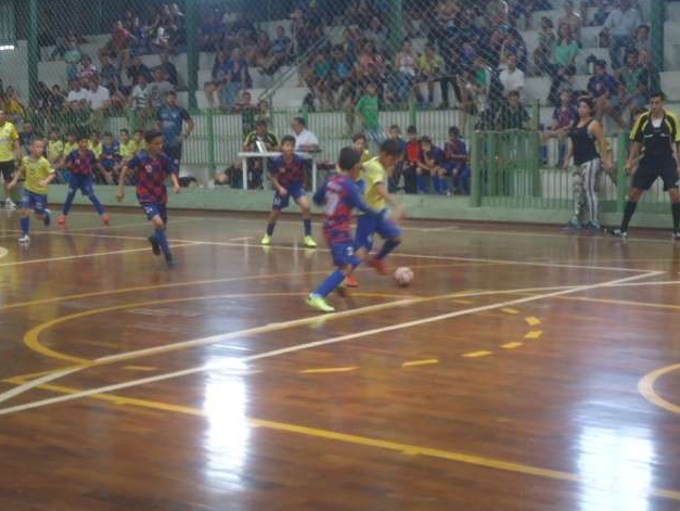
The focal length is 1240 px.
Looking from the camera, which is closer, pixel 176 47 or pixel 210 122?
pixel 210 122

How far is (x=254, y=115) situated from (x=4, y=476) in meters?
20.2

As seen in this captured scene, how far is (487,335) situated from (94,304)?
4.24m

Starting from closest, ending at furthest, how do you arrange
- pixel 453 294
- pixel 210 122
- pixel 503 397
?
pixel 503 397, pixel 453 294, pixel 210 122

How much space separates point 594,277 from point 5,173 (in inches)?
594

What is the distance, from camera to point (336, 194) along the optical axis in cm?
1176

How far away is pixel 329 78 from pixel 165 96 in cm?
490

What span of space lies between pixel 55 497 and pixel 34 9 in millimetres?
27744

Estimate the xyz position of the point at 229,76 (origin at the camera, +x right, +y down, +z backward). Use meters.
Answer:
(-2.55, -4.12, -28.54)

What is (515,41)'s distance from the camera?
2318cm

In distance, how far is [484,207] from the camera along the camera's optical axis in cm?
2201

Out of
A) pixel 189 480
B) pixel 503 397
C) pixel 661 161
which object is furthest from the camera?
pixel 661 161

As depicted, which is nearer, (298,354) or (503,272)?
(298,354)

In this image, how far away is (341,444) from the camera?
672 centimetres

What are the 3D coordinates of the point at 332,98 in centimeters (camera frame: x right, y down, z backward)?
(-15, -319, -2514)

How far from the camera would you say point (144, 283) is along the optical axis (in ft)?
45.7

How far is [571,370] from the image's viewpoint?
28.5ft

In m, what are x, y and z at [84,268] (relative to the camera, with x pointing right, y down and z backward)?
(-3.22, 0.16, -15.56)

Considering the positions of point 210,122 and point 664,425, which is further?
point 210,122

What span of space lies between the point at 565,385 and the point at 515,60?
15353 millimetres

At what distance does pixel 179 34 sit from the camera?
31350mm

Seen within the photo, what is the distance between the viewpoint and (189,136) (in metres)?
27.0

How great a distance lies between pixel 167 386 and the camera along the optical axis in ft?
27.2
